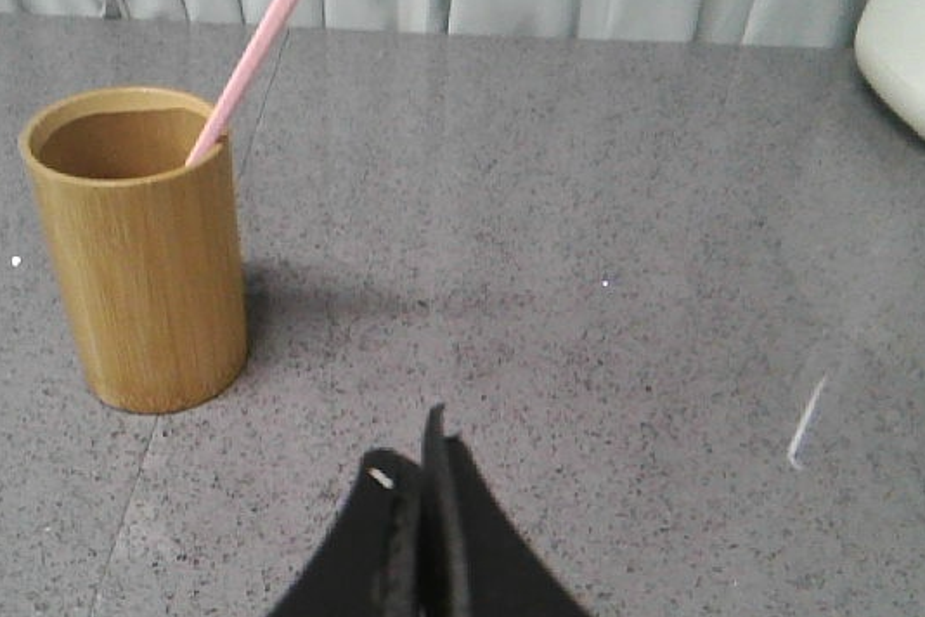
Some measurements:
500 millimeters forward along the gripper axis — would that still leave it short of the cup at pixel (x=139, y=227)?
Nope.

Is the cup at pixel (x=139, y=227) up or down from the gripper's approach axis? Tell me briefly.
Go down.

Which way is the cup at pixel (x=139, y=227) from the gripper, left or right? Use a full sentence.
The side of the gripper that the cup at pixel (x=139, y=227) is on is the left.

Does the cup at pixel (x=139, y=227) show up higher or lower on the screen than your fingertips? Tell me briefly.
The cup at pixel (x=139, y=227) is higher in the image.

